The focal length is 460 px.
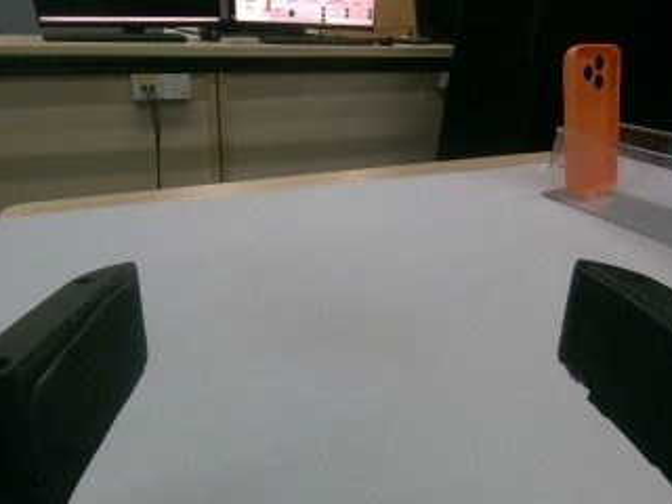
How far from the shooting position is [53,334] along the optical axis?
6.4 centimetres

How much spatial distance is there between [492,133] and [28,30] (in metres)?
2.005

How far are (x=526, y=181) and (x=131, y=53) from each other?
1171 millimetres

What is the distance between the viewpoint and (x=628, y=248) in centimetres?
40.3

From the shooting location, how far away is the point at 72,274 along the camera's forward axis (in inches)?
12.19

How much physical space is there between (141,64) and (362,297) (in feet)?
4.204

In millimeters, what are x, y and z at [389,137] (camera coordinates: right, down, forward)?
(213, -464, 1869)

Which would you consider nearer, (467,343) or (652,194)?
(467,343)

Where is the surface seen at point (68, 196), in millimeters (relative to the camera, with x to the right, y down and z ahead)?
(-833, -173, 1360)

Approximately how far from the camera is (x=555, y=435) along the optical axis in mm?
215

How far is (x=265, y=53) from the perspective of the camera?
1.424m

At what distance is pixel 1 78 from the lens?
116.1 cm

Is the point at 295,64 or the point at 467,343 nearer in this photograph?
the point at 467,343

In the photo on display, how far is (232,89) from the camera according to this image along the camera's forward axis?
1486 millimetres

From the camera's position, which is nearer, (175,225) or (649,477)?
(649,477)

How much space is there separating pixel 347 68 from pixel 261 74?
28.8 centimetres

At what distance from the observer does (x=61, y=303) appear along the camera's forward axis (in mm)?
72

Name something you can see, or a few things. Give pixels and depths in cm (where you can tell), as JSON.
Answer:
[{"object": "orange phone case", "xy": [591, 118], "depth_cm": 49.6}, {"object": "long clear plastic rack", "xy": [658, 206]}]
